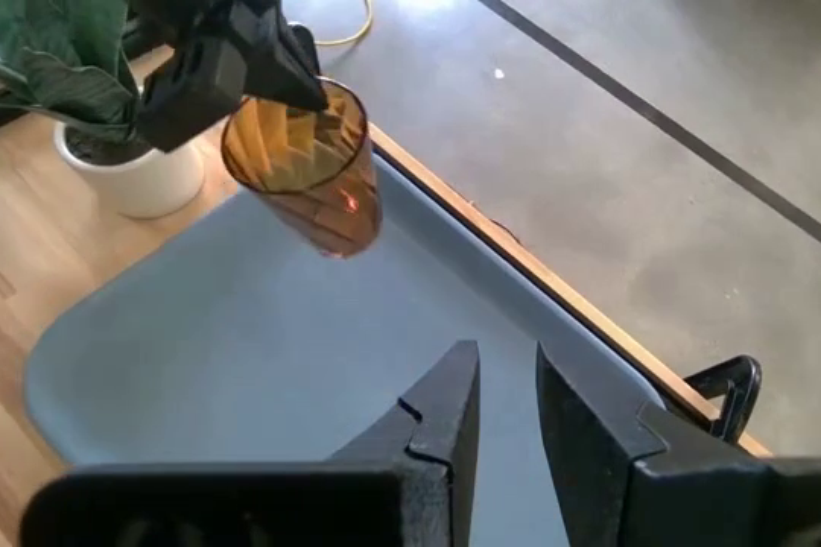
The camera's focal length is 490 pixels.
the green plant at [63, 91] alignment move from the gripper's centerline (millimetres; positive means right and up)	[-281, 56]
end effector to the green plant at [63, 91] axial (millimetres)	252
